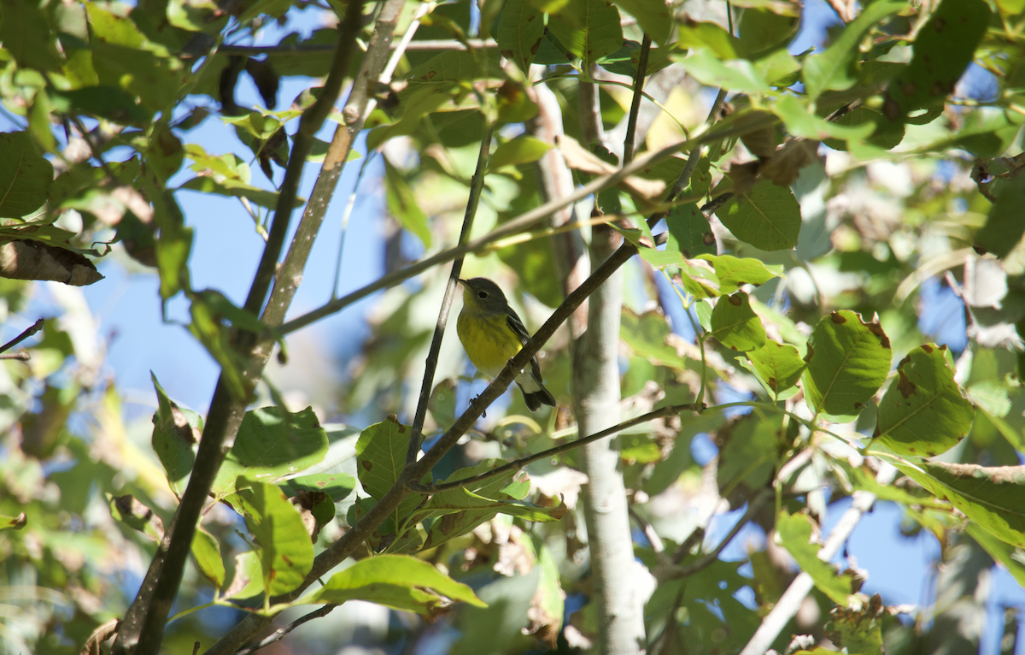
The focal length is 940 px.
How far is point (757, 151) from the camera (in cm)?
69.1
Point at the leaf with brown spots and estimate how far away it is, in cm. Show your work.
Location: (276, 535)
Edges: (253, 481), (296, 587)
Span in the image = sqrt((296 - 253)**2 + (587 - 481)**2) = 114 px
Real span ~ 8.9 cm
Depth = focal length * real span / span in the image = 940 * 8.9 / 114 = 73.4 cm
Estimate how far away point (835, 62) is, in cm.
66.3
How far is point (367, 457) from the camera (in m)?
0.938
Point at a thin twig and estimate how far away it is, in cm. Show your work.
Location: (524, 219)
Edges: (283, 330), (770, 116)
Span in the image = sqrt((770 - 283)**2 + (330 - 116)**2) = 532 px
Real span ~ 36.5 cm
Depth = focal length * real span / span in the image = 940 * 36.5 / 532 = 64.5 cm
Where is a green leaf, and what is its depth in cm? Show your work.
Location: (393, 585)
Edges: (301, 599), (472, 592)
Span in the image = sqrt((472 - 301)**2 + (599 - 592)**2) = 171 px
Real span ~ 13.1 cm
Depth = focal length * real span / span in the image = 940 * 13.1 / 171 = 72.0 cm
